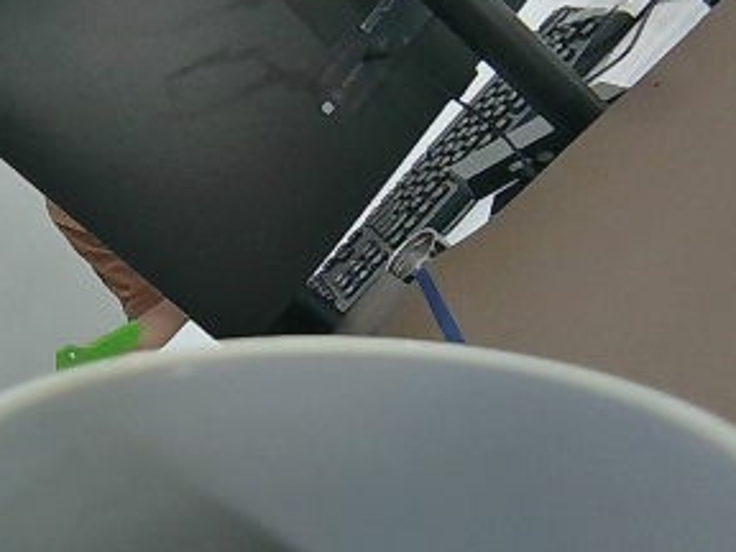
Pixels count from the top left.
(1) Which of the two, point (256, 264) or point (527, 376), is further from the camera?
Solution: point (256, 264)
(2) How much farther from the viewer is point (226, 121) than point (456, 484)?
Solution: 67.5 cm
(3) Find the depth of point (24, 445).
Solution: 12.6 cm
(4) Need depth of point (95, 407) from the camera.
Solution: 13.2 cm
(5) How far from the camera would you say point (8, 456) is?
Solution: 12.5 cm
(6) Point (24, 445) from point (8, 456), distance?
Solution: 0.2 cm
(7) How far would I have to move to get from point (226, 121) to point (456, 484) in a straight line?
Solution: 69.7 cm
